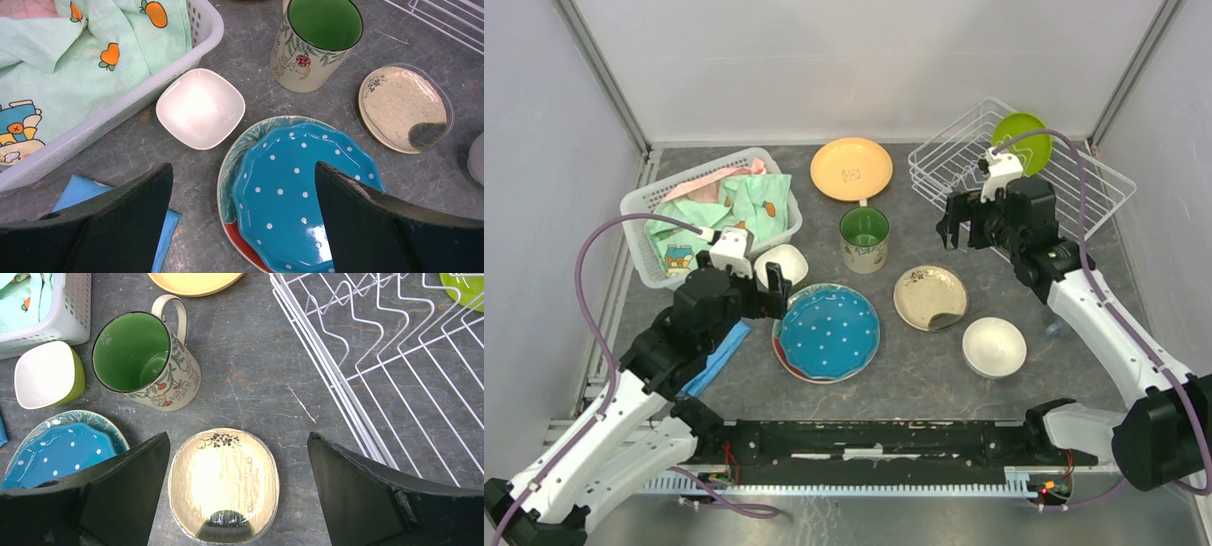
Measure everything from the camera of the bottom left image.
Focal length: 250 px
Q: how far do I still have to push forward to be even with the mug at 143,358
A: about 20.6 cm
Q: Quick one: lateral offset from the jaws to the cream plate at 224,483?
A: 2.1 cm to the left
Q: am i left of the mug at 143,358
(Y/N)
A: N
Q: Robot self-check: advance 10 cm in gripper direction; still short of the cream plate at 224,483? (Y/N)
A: N
